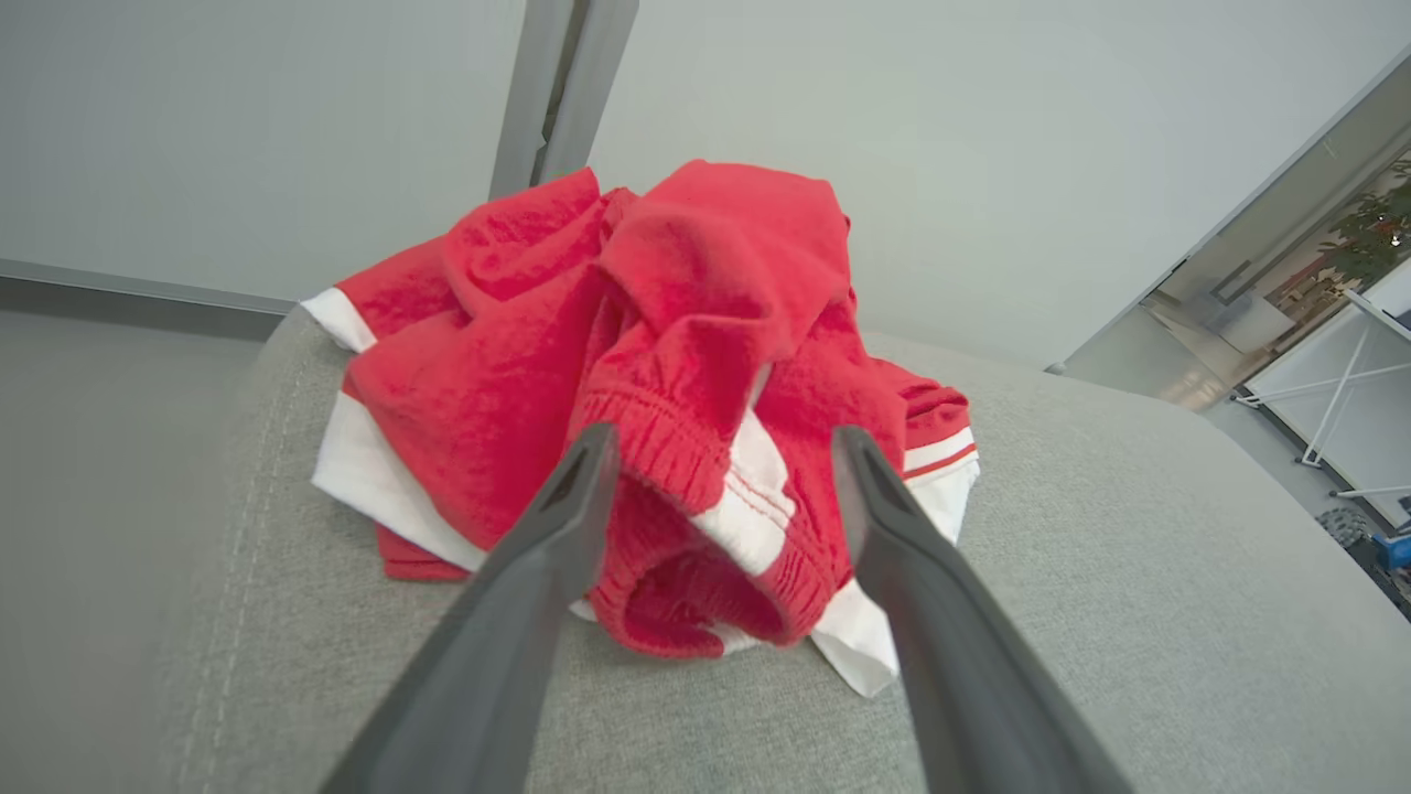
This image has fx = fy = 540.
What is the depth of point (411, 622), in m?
0.155
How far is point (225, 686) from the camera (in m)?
0.142
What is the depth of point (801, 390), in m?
0.154
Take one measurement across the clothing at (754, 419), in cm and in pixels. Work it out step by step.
Actual size ~ 26.4 cm
Edge pixels: (346, 345), (976, 460)
Size in the image = sqrt((976 - 346)**2 + (460 - 345)**2) = 640 px
